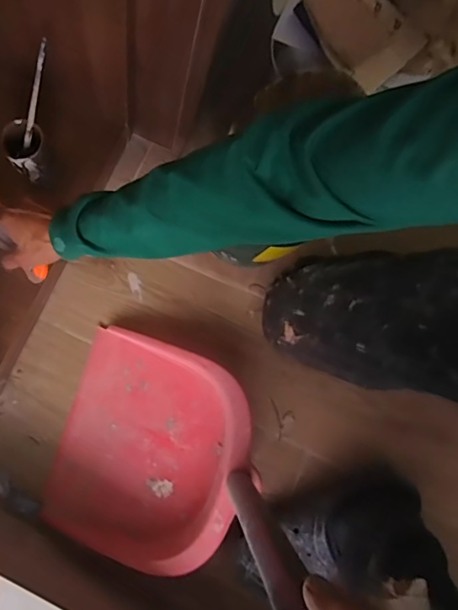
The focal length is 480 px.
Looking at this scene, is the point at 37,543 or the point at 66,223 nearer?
the point at 66,223

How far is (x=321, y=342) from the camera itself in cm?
61.6

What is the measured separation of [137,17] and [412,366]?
1.512 feet

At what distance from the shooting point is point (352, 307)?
0.59 metres

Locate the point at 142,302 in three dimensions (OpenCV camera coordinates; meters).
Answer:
(-0.135, -0.005, 0.696)

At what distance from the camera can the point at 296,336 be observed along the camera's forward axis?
2.068 ft

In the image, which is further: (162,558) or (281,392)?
(281,392)

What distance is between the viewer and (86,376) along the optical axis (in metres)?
0.68

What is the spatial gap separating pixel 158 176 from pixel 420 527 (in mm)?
499

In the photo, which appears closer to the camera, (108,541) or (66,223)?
(66,223)

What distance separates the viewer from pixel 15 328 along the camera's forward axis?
590mm

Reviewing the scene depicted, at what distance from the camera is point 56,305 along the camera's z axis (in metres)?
0.68

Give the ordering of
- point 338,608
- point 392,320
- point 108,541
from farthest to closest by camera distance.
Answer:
point 108,541 > point 392,320 > point 338,608

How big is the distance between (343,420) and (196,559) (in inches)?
11.24

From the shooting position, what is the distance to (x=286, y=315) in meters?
0.63

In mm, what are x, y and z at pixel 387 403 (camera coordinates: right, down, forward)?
(208, 135, 754)

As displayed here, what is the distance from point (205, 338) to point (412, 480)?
34.5 cm

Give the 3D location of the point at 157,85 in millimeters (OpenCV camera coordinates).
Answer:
(-95, -276, 575)

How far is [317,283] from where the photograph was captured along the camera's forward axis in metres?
0.62

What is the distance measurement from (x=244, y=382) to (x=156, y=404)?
5.18 inches

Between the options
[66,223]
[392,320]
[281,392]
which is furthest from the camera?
[281,392]

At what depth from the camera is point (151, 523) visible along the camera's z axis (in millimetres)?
643

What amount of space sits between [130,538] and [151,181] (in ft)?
1.53
